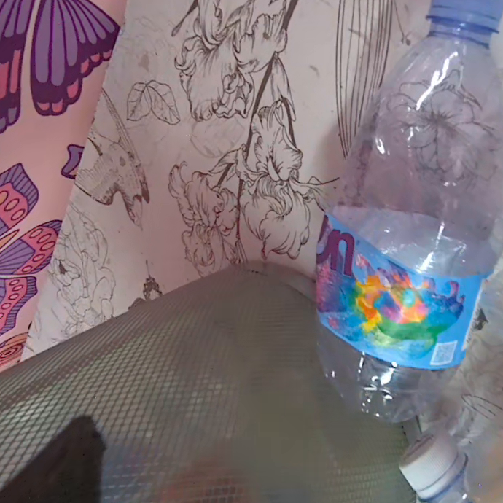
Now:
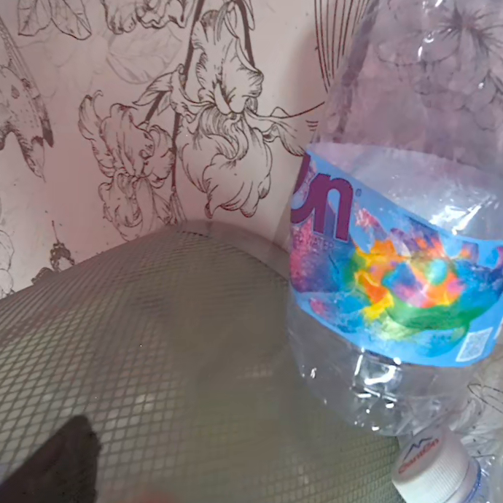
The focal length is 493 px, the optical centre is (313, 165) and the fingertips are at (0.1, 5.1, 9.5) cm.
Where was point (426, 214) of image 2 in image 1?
[401, 258]
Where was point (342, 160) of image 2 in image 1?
[351, 218]
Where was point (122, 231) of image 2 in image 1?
[198, 269]
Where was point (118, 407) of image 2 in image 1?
[195, 397]
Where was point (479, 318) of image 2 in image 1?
[444, 333]
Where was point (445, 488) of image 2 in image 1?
[436, 471]
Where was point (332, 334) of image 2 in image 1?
[342, 343]
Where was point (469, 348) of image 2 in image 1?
[440, 355]
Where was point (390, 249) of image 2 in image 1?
[378, 281]
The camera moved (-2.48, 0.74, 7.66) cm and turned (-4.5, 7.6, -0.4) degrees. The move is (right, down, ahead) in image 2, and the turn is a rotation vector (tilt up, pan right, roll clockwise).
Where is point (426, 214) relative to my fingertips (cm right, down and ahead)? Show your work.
Same point in image 1: (401, 258)
Lens distortion: small
Corrected for the turn = (401, 258) rotated by (4.5, -7.6, 0.4) degrees = (334, 218)
Shift in x = 334 - 426 = -92 px
Pixels from centre = 334 - 313 = 21 px
Depth = (focal length * move right - pixels from centre * move ahead) / shift = (493 * (-2.48) - 21 * 7.66) / (-92) = (-1222.64 - 160.86) / (-92) = -1383.5 / (-92) = 15.0 cm
Right of the camera = (x - centre x) * depth / focal length = (426 - 313) * 15.0 / 493 = 3.4 cm
Down from the camera = (y - centre y) * depth / focal length = (214 - 165) * 15.0 / 493 = 1.5 cm
Offset = (right, down, depth) - fingertips = (3.4, 1.5, 15.0) - (0.1, 5.1, 9.5) = (3.3, -3.6, 5.5) cm
Between the fingers? no
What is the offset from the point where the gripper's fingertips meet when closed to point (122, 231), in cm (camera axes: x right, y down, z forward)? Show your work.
Same point in image 1: (198, 269)
Lens distortion: small
Corrected for the turn = (198, 269) rotated by (4.5, -7.6, 0.4) degrees = (128, 231)
Shift in x = 128 - 122 = 6 px, too small to triangulate
Depth by eye: about 31.1 cm
Right of the camera: about -12.1 cm
Down from the camera: about 3.9 cm
Offset = (right, down, depth) - fingertips = (-12.1, 3.9, 31.1) - (0.1, 5.1, 9.5) = (-12.2, -1.2, 21.6) cm
Between the fingers? no
